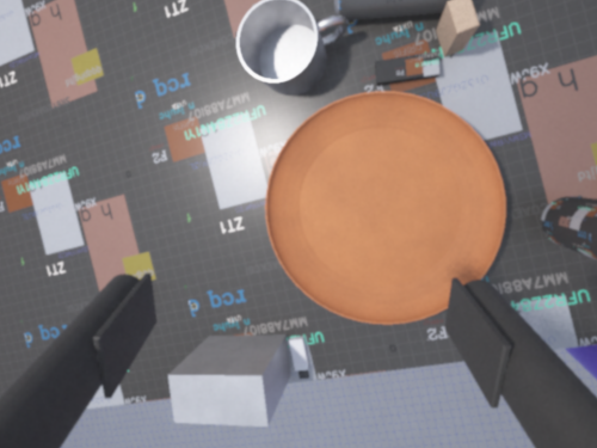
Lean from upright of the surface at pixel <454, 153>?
68 deg

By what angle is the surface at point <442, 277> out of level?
24 deg

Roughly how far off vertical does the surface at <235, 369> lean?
1 deg

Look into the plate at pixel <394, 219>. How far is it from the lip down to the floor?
25 mm

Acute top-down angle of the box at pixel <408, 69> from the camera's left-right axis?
5 deg

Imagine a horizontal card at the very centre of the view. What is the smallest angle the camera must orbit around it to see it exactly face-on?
15 deg

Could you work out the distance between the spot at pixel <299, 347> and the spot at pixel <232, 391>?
105 mm

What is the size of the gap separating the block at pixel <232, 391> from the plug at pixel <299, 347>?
6 mm

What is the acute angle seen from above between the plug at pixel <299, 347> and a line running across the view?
78 deg

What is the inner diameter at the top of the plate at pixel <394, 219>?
256 mm

